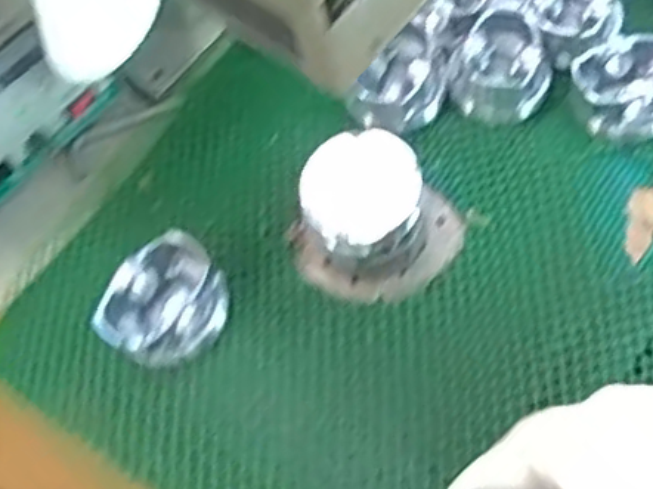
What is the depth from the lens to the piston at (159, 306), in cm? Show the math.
Edge pixels: (107, 346), (216, 264)
Actual size across the view ≈ 9.7 cm
Size in the image = √((216 - 107)² + (346 - 264)²) = 136 px
Focal length ≈ 860 px
Distance from the camera = focal length × actual size / size in the image = 860 × 9.7 / 136 = 61.3 cm
